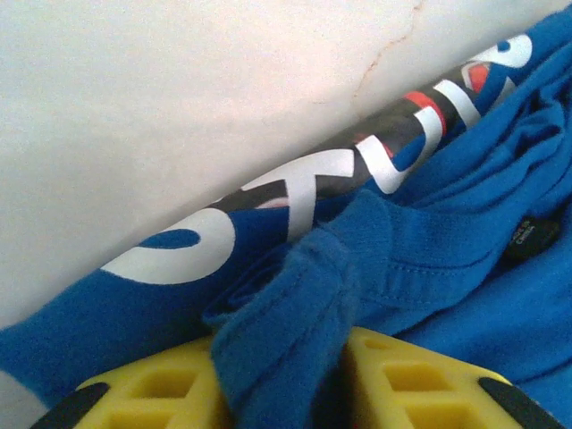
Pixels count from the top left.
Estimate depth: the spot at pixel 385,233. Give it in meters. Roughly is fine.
The camera is 0.09 m from the spot at pixel 385,233.
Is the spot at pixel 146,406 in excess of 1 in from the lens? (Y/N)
Y
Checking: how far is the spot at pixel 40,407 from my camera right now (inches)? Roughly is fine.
About 3 in from the camera.
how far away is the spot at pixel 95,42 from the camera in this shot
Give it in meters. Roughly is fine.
The camera is 0.07 m from the spot at pixel 95,42.
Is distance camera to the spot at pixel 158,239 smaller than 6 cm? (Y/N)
N
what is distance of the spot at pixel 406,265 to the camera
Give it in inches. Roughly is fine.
Its depth is about 4 in.
